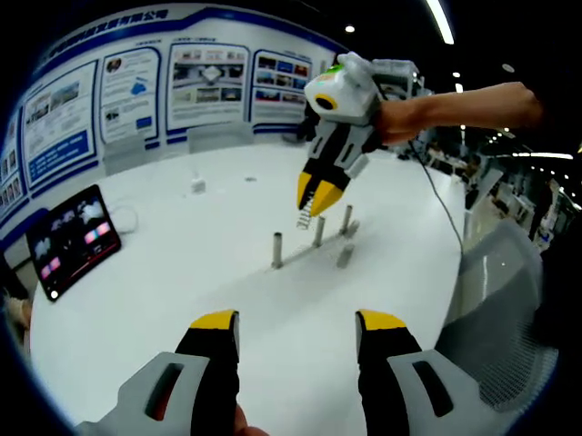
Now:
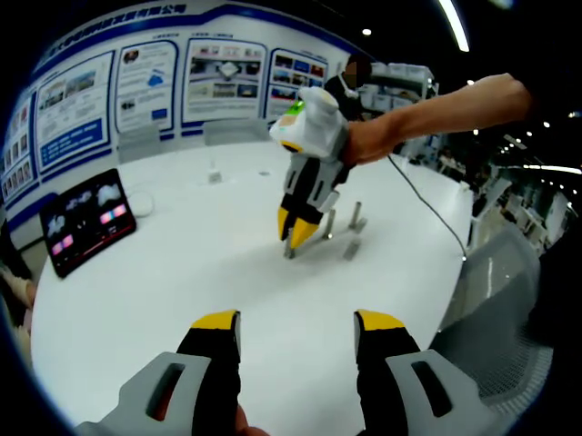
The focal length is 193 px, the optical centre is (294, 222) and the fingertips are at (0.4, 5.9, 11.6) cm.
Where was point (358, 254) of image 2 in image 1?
[353, 260]
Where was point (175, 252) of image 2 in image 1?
[160, 270]
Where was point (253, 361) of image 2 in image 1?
[252, 371]
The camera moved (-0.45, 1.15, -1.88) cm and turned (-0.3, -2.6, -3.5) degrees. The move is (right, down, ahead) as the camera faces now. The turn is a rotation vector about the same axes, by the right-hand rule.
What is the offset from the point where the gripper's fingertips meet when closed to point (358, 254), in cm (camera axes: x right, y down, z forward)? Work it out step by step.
In image 1: (353, 260)
Lens distortion: small
With the camera's turn undone = (353, 260) rotated by (0.3, 2.6, 3.5) degrees = (360, 263)
Parallax in y = 263 - 254 = 9 px, too small to triangulate
Estimated depth ≈ 31.7 cm
Right of the camera ≈ 11.1 cm
Down from the camera ≈ 5.5 cm
From the fingertips = (right, down, depth) - fingertips = (11.1, 5.5, 31.7) - (0.4, 5.9, 11.6) = (10.7, -0.4, 20.1) cm
Between the fingers? no
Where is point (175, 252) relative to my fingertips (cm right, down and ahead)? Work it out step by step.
In image 1: (160, 270)
Lens distortion: too large to triangulate
Estimated depth ≈ 26.7 cm
Right of the camera ≈ -19.2 cm
Down from the camera ≈ 4.9 cm
From the fingertips = (right, down, depth) - fingertips = (-19.2, 4.9, 26.7) - (0.4, 5.9, 11.6) = (-19.6, -1.0, 15.1) cm
Between the fingers? no
